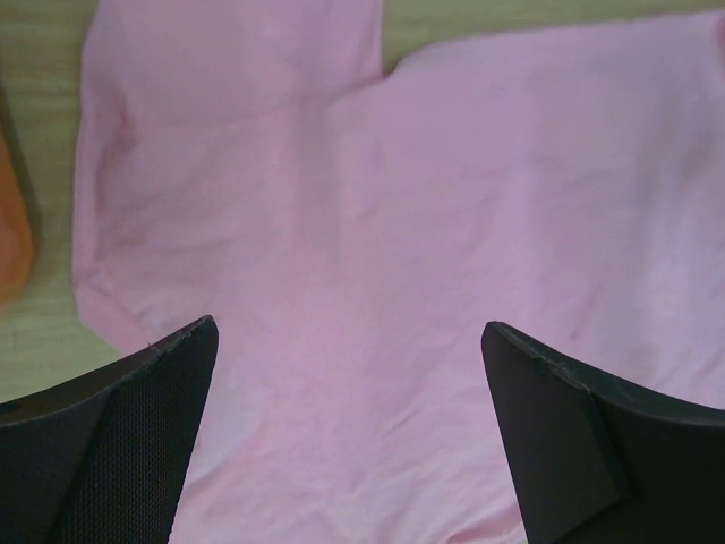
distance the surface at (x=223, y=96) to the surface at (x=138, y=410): 27.3 centimeters
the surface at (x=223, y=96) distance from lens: 31.2 centimeters
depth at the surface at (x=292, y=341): 34.8 centimeters
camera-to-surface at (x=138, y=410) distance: 9.3 centimeters
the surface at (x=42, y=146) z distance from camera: 29.1 centimeters
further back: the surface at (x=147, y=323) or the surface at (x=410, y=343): The surface at (x=410, y=343)
